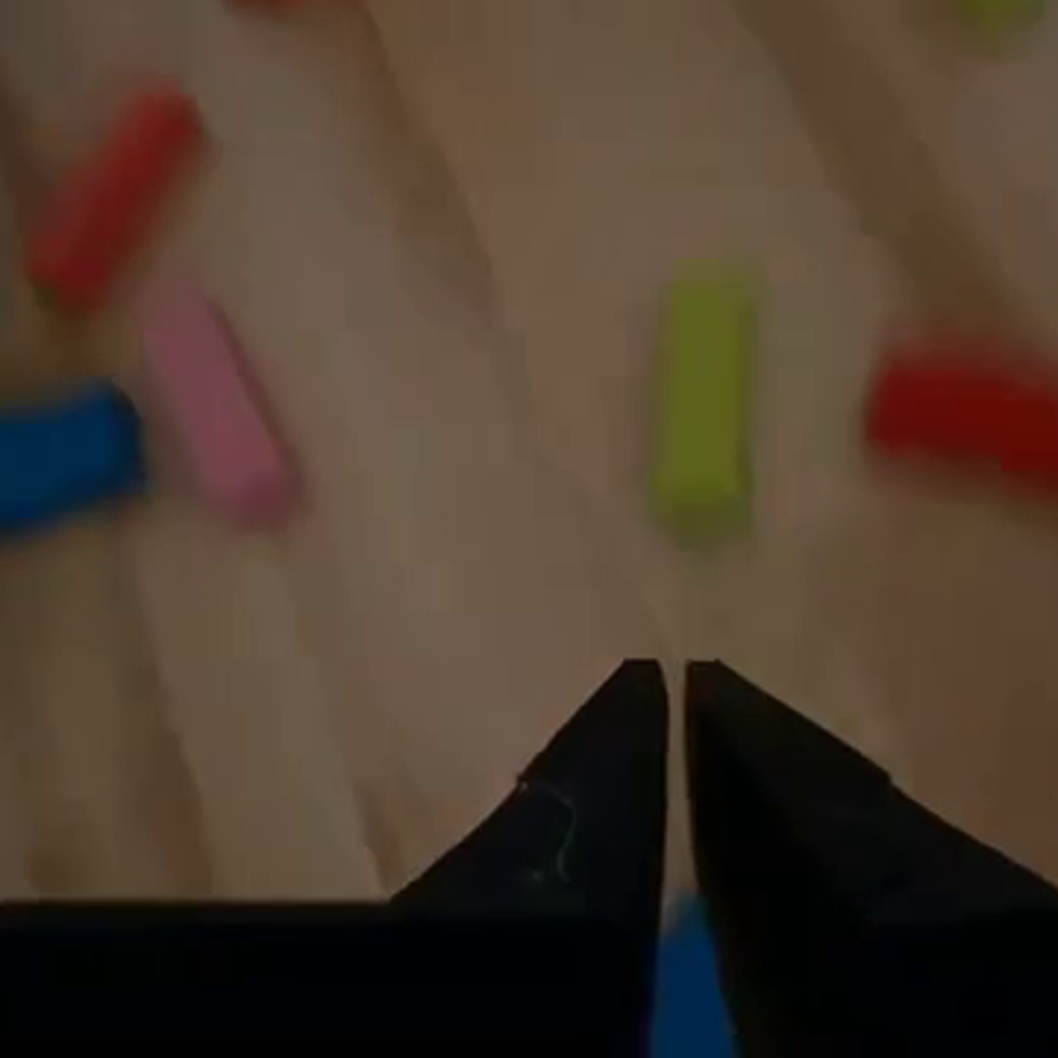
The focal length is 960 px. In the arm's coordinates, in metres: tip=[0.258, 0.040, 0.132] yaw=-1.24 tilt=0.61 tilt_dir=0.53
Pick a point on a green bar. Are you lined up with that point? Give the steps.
Green bar: pixel (703, 398)
Going straight down, the gripper lands at: (703, 735)
Gap right in the picture ≈ 0.002 m
Gap up in the picture ≈ 0.090 m
Picture right, in the arm's axes = (cos(yaw), sin(yaw)) = (cos(-1.24), sin(-1.24)) = (0.325, -0.946)
Picture up, in the arm's axes = (-sin(yaw), cos(yaw)) = (0.946, 0.325)
Move = gap right × picture right + gap up × picture up = 0.002 × (0.325, -0.946) + 0.090 × (0.946, 0.325) = (0.086, 0.027) m
Goal = tip + move = (0.258, 0.040) + (0.086, 0.027) = (0.344, 0.067) m
Length of the move = √(0.086² + 0.027²) = 0.090 m
Lined up (within 0.02 m)? 0.090 ≥ 0.02, so no
